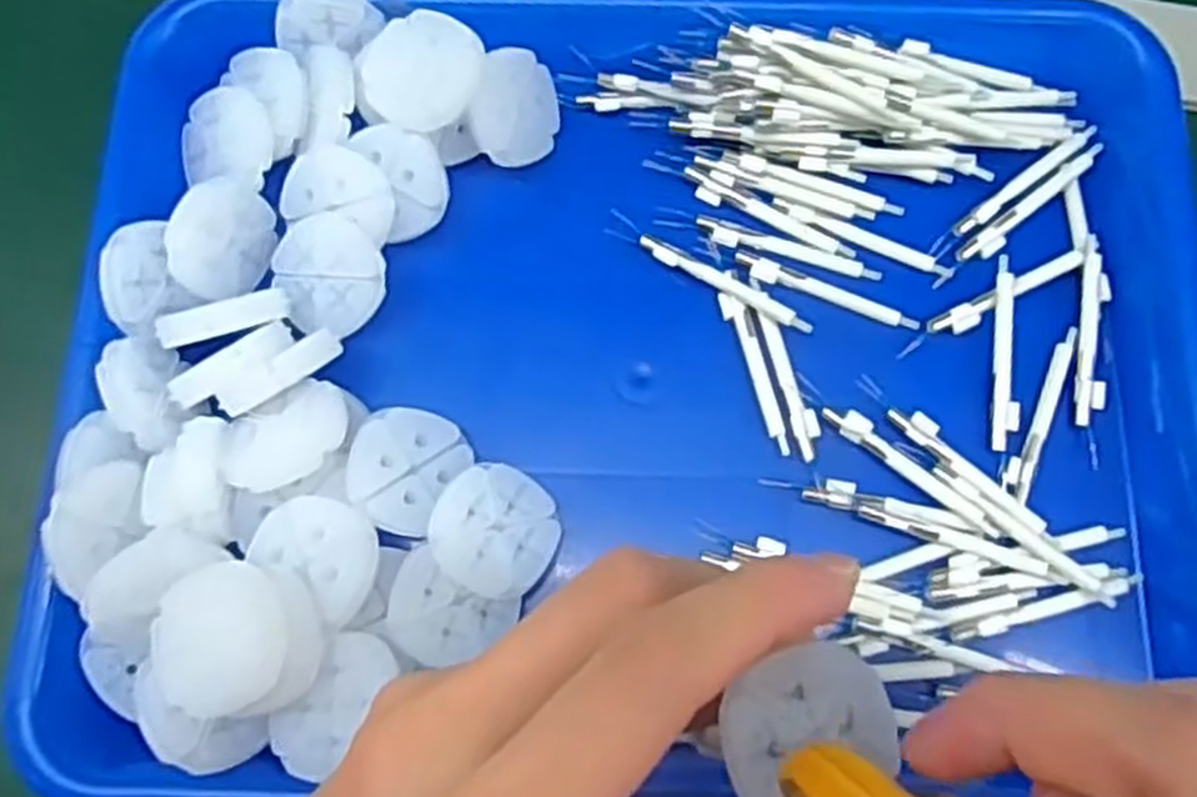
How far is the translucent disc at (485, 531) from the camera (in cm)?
27.9
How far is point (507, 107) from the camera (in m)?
0.307
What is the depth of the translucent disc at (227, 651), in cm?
24.7
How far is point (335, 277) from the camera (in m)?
0.292
